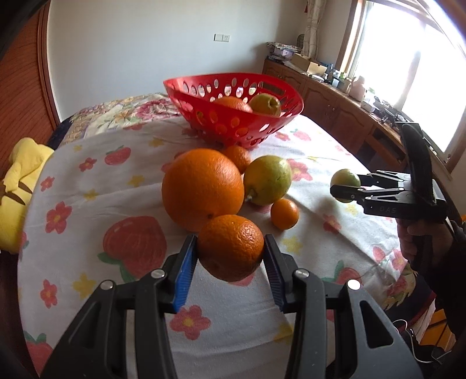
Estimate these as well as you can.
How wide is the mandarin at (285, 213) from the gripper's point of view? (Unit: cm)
3.4 centimeters
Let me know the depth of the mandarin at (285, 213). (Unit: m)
0.191 meters
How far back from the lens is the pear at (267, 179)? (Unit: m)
0.190 meters
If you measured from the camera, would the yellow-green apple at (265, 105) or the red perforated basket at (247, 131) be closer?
The red perforated basket
